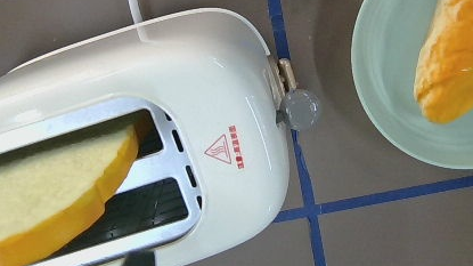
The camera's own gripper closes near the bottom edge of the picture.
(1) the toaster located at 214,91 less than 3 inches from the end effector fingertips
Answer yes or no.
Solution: no
